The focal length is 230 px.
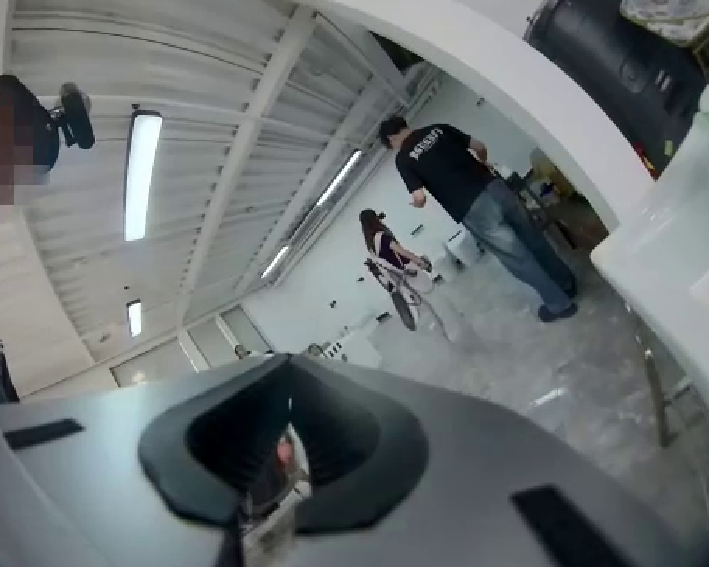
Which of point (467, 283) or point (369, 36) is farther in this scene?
point (467, 283)

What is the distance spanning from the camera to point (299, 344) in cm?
507.2

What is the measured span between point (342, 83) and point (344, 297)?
4354 millimetres

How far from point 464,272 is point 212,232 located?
3.95 metres

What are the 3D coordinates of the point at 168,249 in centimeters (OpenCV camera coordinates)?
(-228.3, -36.4, 232.6)

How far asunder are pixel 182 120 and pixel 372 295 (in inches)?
185.30

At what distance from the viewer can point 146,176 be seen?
1061mm

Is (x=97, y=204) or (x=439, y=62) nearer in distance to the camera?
(x=439, y=62)

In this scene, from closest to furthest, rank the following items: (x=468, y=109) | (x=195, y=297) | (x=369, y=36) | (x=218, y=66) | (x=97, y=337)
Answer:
(x=218, y=66) < (x=369, y=36) < (x=97, y=337) < (x=468, y=109) < (x=195, y=297)

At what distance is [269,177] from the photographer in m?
2.79

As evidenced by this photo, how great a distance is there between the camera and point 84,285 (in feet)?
5.05

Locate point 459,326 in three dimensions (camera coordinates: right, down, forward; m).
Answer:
(1.074, 0.454, 2.448)

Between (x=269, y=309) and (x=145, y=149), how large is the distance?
458.1 centimetres

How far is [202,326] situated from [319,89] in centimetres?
485.1

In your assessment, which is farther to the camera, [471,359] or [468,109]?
[468,109]

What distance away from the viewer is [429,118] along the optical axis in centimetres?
360.5

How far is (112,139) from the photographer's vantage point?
857mm

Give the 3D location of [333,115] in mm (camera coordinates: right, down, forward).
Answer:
(-180, -2189, 2632)

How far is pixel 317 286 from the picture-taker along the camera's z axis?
19.101 ft

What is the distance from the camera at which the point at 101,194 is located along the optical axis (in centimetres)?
109.1

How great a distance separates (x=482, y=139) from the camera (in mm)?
3433

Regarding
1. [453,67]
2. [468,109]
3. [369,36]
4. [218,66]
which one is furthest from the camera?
[468,109]

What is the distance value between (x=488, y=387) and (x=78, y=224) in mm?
3369
